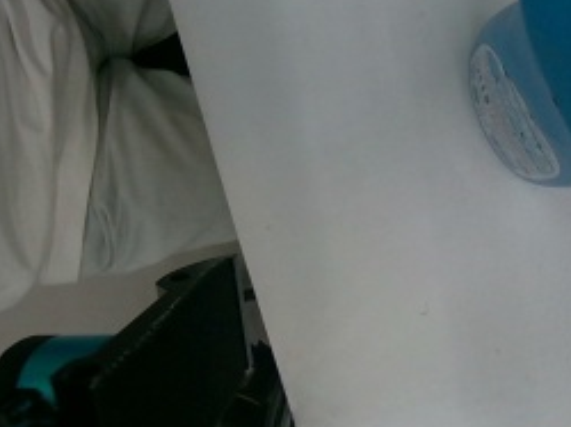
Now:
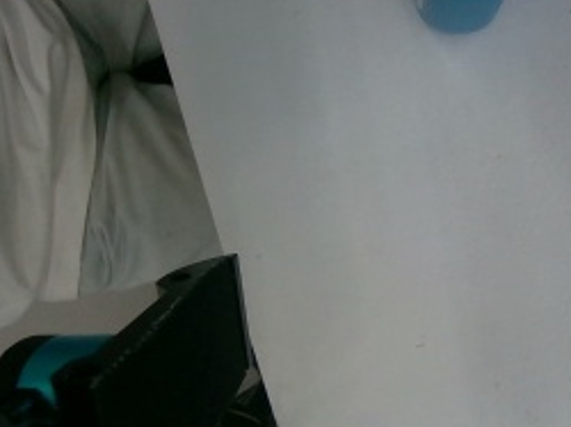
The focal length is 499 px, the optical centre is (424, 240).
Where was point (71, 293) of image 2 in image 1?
[73, 276]
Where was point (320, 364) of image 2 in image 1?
[327, 333]
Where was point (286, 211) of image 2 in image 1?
[294, 184]
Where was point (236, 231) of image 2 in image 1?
[245, 204]
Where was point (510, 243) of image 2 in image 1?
[509, 214]
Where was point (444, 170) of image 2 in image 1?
[446, 144]
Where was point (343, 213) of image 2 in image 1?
[349, 186]
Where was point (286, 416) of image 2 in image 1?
[294, 385]
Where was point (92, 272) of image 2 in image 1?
[93, 254]
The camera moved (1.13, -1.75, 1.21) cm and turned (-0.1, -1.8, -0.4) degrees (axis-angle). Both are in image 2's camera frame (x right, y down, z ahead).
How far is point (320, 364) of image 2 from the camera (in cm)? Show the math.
Same point in image 1: (327, 333)
Lens distortion: small
With the camera's turn undone = (327, 333) rotated by (0.1, 1.8, 0.4) degrees = (343, 331)
Disparity in y = 331 − 364 = -33 px
Pixels from centre = 331 − 240 = 91 px
Depth = (focal length × move down − pixels from centre × move ahead) / disparity = (499 × (-1.75) − 91 × 1.21) / (-33) = (-873.25 − 110.11) / (-33) = -983.36 / (-33) = 29.8 cm
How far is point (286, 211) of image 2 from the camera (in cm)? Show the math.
Same point in image 1: (294, 184)
Lens distortion: small
With the camera's turn undone = (294, 184) rotated by (0.1, 1.8, 0.4) degrees = (311, 183)
Disparity in y = 183 − 211 = -28 px
Pixels from centre = 183 − 240 = -57 px
Depth = (focal length × move down − pixels from centre × move ahead) / disparity = (499 × (-1.75) − (-57) × 1.21) / (-28) = (-873.25 − (-68.97)) / (-28) = -804.28 / (-28) = 28.7 cm
